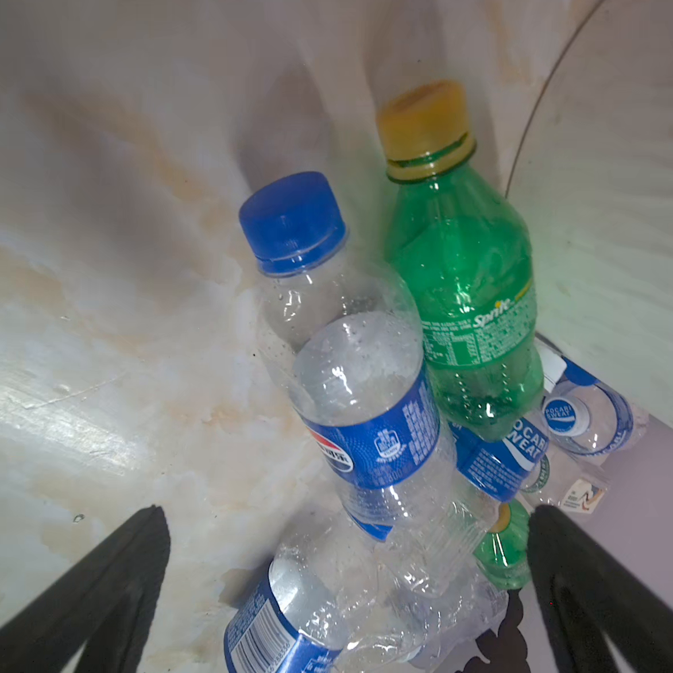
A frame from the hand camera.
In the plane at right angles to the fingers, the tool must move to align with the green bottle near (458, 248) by 4.3 centimetres to the right and 4.4 centimetres up.
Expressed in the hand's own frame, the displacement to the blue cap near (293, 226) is 1.3 centimetres to the left, 5.9 centimetres up and 4.7 centimetres forward.
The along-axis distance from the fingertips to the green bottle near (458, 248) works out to 7.3 centimetres.
